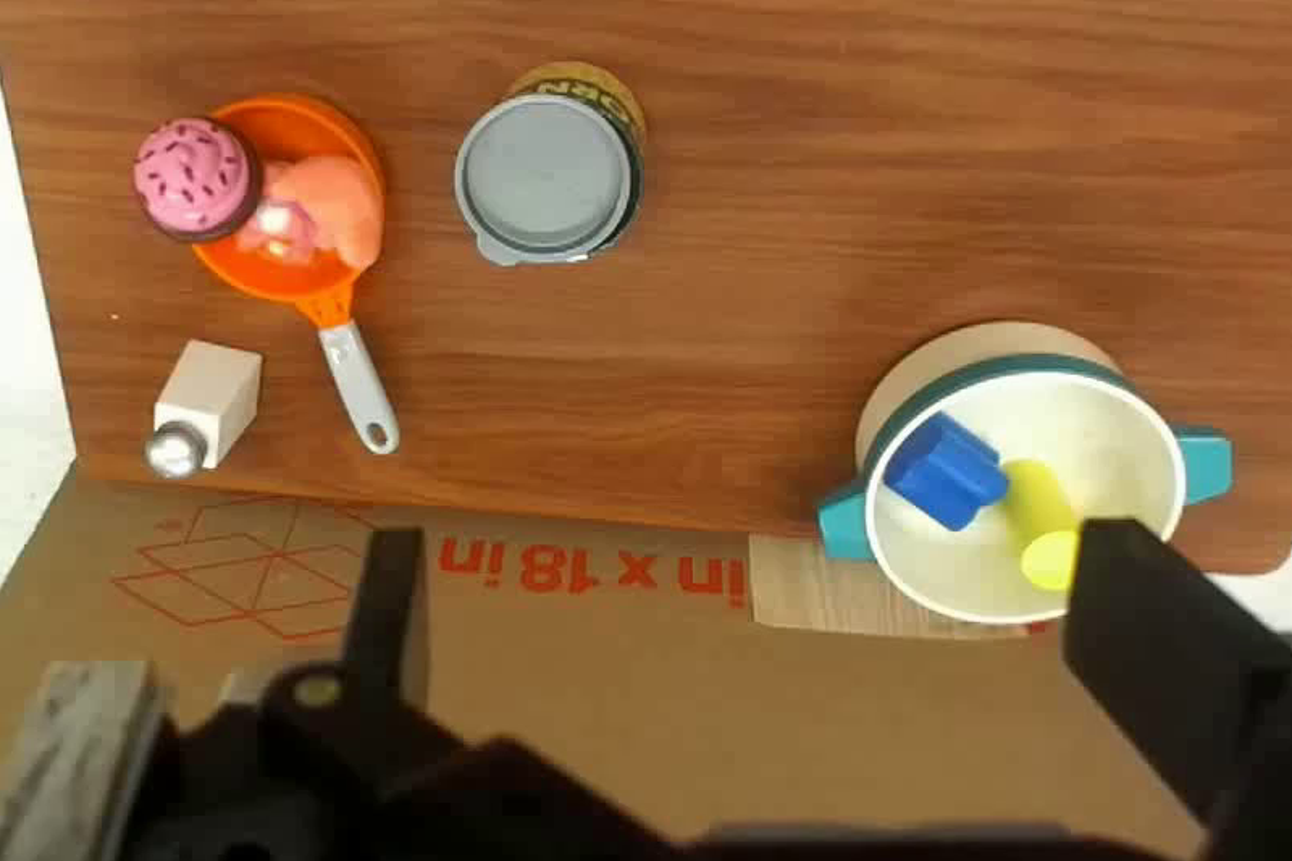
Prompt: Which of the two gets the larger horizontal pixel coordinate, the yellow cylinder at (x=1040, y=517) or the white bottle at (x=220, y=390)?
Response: the yellow cylinder

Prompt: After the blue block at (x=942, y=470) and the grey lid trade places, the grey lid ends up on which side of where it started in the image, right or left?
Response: right

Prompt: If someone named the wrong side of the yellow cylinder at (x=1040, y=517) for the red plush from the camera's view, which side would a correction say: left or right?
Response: left

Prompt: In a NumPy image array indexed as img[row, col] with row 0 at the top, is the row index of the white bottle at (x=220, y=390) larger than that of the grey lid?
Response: yes

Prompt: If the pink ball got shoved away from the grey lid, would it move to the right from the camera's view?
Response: no

